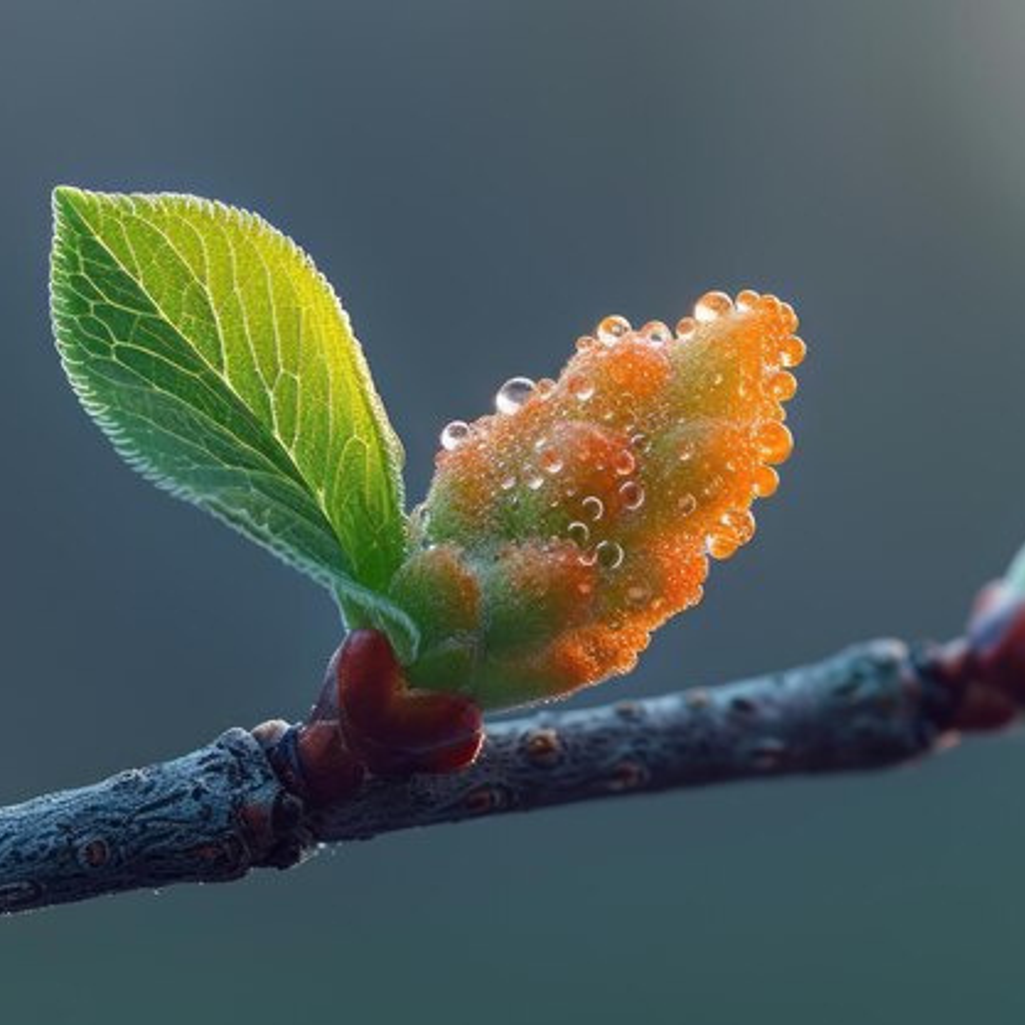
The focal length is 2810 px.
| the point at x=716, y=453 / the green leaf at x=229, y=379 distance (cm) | 1.5 |
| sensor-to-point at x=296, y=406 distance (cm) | 8.1 |
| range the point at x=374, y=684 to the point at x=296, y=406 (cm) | 0.9 |
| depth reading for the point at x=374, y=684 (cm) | 7.9 |
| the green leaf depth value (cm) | 8.1 |
